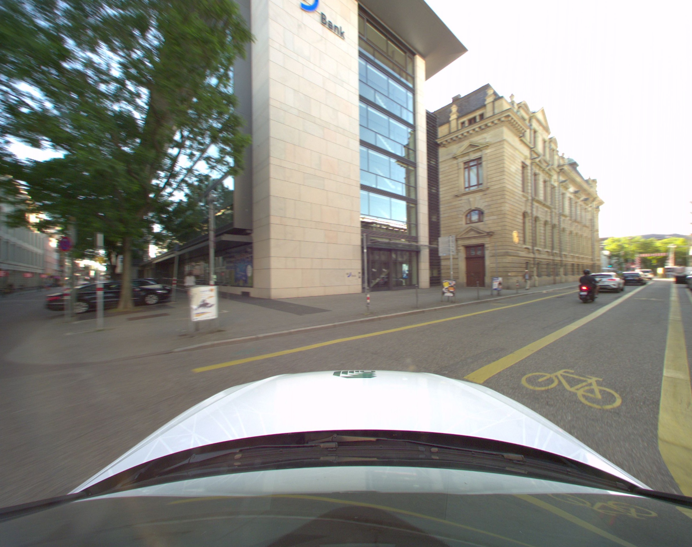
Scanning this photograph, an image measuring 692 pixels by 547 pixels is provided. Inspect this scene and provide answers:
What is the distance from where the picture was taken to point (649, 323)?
7632 millimetres

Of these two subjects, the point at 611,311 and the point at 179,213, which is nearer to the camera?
the point at 611,311

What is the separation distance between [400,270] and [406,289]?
32.5 meters

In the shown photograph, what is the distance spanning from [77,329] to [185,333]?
14.4 feet

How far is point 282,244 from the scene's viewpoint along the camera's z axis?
15.0 m

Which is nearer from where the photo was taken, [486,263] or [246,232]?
[246,232]

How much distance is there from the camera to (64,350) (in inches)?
223

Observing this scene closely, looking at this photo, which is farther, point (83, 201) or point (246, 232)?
point (246, 232)

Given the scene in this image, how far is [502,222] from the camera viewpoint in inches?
897

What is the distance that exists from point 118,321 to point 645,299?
24012 mm

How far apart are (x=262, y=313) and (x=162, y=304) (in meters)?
8.46

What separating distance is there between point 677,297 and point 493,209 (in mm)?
12488

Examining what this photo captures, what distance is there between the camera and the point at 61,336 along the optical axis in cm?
727

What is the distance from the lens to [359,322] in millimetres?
8914

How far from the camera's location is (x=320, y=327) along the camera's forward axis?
8.04 meters

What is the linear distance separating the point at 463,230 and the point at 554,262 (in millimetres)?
15317

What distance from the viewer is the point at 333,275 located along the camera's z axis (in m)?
17.2

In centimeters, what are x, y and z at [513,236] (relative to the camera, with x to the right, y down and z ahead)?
(1465, -313, 2331)

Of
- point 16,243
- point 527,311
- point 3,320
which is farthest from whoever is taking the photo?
point 16,243

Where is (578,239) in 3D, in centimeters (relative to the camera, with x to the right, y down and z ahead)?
(3556, -497, 4040)

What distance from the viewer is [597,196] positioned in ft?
152

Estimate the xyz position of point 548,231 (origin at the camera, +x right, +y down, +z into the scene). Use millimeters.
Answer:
(23643, -4736, 30935)

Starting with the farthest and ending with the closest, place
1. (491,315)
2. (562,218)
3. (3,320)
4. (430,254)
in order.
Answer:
1. (562,218)
2. (430,254)
3. (3,320)
4. (491,315)
